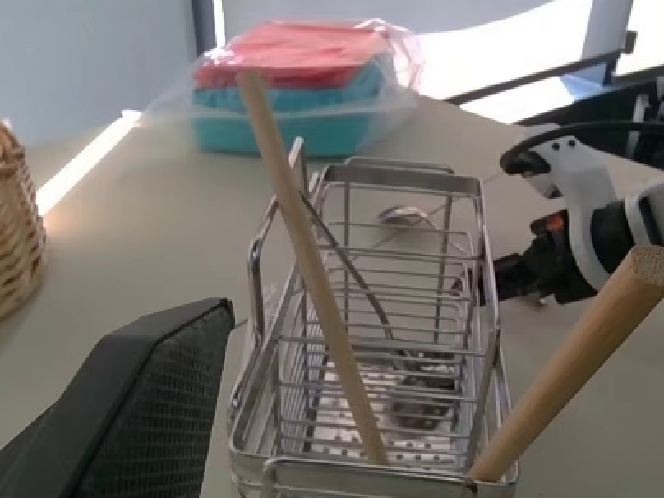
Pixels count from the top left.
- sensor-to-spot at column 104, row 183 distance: 62.5 cm
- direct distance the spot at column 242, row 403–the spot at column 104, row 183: 48.4 cm
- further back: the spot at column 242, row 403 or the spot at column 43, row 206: The spot at column 43, row 206
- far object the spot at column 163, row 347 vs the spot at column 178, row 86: The spot at column 178, row 86
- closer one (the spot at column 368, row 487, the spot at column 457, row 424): The spot at column 368, row 487
